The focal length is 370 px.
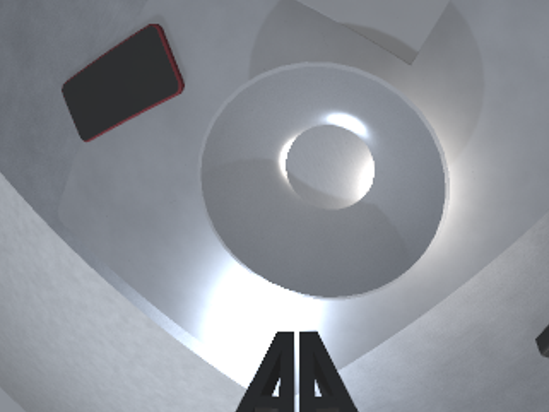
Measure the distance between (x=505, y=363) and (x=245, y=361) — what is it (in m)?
0.32

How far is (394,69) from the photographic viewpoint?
0.26 metres

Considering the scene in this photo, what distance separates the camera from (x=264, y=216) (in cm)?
32.0

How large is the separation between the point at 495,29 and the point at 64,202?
1.607 ft

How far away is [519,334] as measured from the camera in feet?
1.06

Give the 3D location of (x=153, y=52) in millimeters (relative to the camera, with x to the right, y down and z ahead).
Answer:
(-108, -134, 298)

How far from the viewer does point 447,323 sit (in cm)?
34.2

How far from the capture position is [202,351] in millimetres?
462

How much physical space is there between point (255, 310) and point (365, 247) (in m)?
0.16

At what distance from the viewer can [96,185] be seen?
392 millimetres

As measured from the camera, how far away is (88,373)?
1.96 m

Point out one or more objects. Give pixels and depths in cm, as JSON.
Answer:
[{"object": "bowl", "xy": [324, 180], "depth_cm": 30.9}, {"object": "phone", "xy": [123, 82], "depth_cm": 31.9}]

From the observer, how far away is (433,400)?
1.298 ft

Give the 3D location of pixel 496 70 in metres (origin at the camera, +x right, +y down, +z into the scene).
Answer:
(0.168, -0.101, 0.235)
